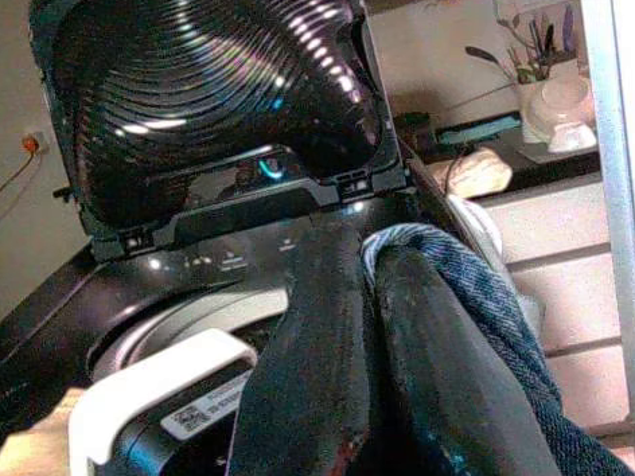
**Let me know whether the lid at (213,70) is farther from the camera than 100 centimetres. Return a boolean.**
False

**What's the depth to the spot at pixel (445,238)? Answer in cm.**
10.1 centimetres

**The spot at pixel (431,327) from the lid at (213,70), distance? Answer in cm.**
70.4 centimetres

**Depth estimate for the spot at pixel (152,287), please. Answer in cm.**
79.7 centimetres

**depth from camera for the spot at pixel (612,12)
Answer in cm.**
28.1 centimetres

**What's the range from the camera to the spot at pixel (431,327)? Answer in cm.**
6.9 centimetres

